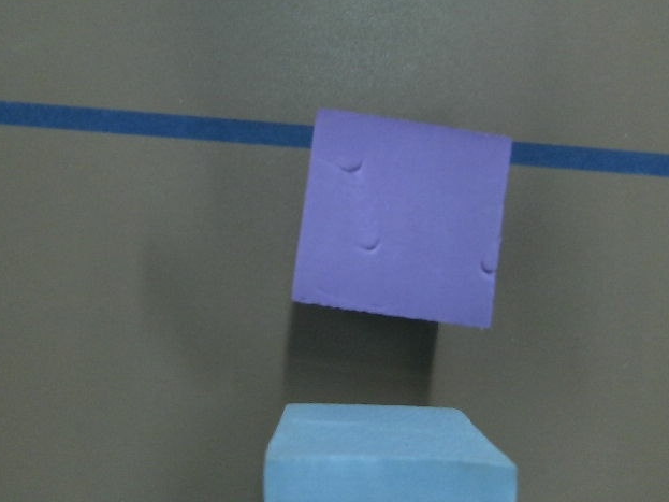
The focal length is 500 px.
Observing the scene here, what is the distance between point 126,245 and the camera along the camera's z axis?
8.10 inches

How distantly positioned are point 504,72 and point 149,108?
5.97 inches

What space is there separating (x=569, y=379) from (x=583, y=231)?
2.51 inches

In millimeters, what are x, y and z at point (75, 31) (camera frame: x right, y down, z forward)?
(-109, -92, 207)

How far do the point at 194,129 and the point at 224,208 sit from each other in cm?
3.5

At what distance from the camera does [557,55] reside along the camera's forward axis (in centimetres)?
21.4

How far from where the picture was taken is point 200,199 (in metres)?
0.21

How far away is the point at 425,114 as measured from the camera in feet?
0.69

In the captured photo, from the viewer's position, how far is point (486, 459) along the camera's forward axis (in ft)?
0.39

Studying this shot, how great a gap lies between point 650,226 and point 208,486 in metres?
0.22

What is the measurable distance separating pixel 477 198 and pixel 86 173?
157 millimetres

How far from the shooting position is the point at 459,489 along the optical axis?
0.12 meters

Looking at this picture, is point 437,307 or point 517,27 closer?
point 437,307

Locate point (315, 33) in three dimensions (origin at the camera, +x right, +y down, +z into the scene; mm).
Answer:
(-8, -92, 211)

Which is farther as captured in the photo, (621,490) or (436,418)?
(621,490)

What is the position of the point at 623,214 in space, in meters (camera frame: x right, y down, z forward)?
(0.125, -0.016, 0.214)

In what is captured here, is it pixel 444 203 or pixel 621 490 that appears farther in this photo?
pixel 621 490

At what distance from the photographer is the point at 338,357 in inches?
8.19

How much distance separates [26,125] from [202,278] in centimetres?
9.7

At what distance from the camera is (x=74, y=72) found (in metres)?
0.21

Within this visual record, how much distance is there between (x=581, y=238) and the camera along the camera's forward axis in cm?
21.3
